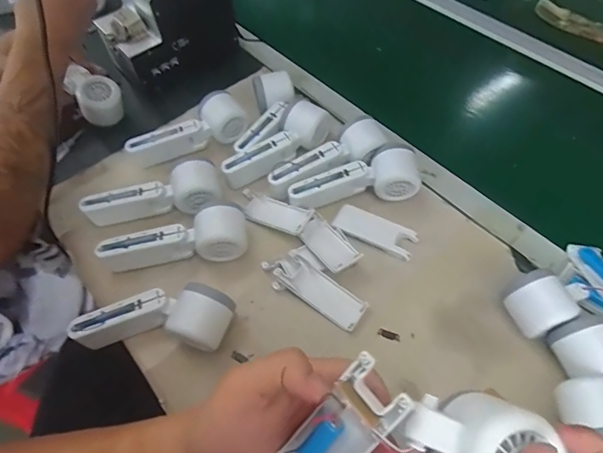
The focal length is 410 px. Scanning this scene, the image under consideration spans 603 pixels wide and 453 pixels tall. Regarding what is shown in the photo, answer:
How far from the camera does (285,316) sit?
45.6 centimetres

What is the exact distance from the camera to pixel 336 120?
1.939ft

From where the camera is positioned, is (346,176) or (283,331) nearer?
(283,331)

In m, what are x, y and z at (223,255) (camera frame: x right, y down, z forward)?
(-0.090, 0.033, 0.470)

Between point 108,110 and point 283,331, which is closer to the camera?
point 283,331

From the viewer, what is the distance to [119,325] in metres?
0.421

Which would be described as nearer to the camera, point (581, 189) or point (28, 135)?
point (28, 135)

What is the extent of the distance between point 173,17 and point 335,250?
423mm

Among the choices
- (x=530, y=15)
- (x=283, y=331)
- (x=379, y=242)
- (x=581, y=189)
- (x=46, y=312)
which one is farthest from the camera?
(x=530, y=15)

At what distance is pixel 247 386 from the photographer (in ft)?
0.778

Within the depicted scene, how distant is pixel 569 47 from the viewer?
0.756m

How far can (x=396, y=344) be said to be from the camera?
1.429 ft

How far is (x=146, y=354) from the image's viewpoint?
0.438 m

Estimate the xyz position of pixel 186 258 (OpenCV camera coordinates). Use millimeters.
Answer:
(-137, 38, 490)

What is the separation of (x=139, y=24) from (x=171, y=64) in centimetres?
6.8

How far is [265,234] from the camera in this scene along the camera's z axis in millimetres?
504

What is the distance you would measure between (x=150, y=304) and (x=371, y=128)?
0.342 metres

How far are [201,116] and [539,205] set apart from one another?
1.635ft

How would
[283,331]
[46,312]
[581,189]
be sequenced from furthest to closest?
[46,312] → [581,189] → [283,331]

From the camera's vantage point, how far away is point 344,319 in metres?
0.440

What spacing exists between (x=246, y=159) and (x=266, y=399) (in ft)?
1.161

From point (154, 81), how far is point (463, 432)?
2.078ft

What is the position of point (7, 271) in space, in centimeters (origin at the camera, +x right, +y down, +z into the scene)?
(-44.8, 6.9, 62.3)
